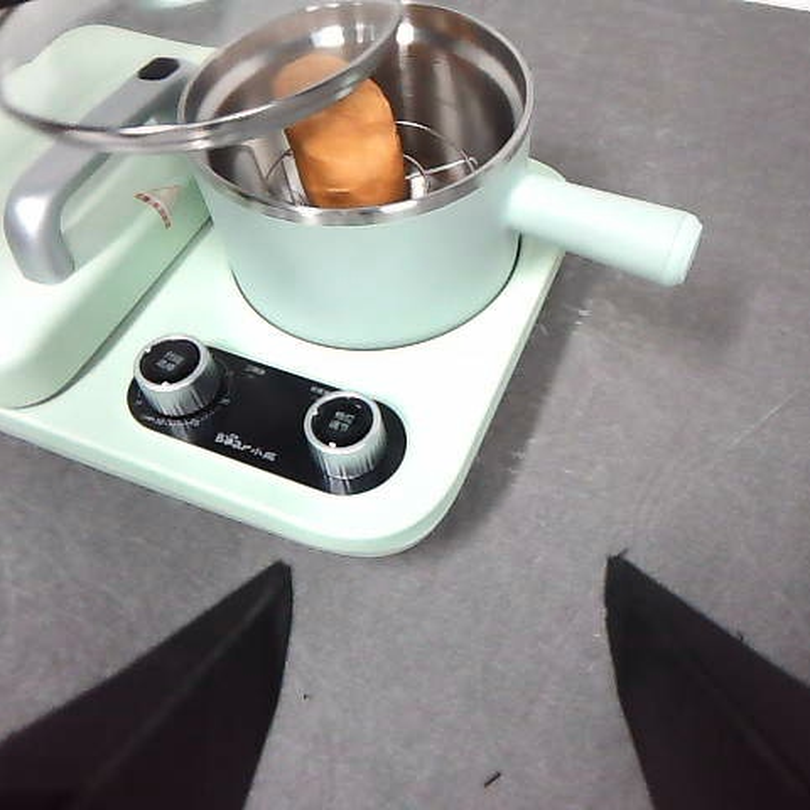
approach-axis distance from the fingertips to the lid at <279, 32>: 0.31 meters
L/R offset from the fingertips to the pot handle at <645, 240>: right by 0.08 meters
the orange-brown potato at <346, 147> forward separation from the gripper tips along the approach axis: 0.25 meters
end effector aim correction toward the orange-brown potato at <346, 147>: left by 0.04 meters and up by 0.06 meters
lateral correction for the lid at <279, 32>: left
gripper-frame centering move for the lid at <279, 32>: left by 0.08 meters and up by 0.11 meters
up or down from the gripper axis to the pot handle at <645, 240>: up
